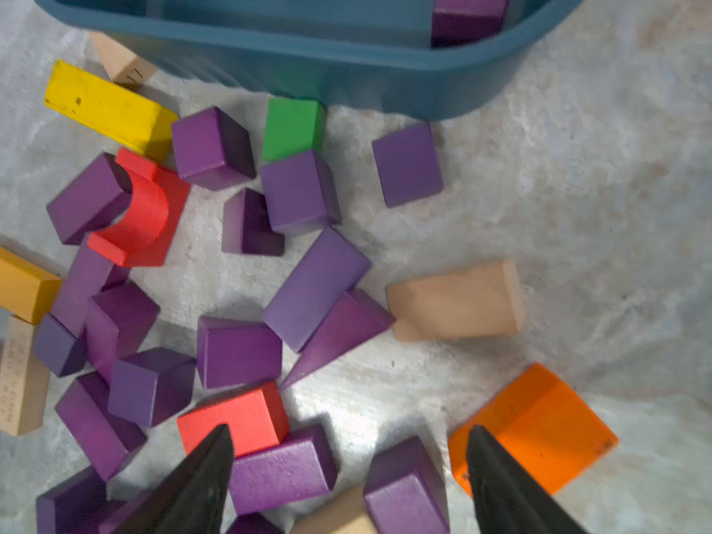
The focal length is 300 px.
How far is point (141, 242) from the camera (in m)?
0.177
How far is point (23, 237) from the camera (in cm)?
22.0
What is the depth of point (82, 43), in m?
0.211
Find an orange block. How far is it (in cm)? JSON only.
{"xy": [537, 428], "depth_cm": 12.5}
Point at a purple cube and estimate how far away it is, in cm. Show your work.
Location: (406, 485)
Edge pixels: (369, 514), (442, 481)
Apparent size = √((442 − 369)² + (514 − 481)²) = 80 px
True size ≈ 3.8 cm
Distance from the camera = focal length × true size / apparent size = 300 × 3.8 / 80 = 14.2 cm
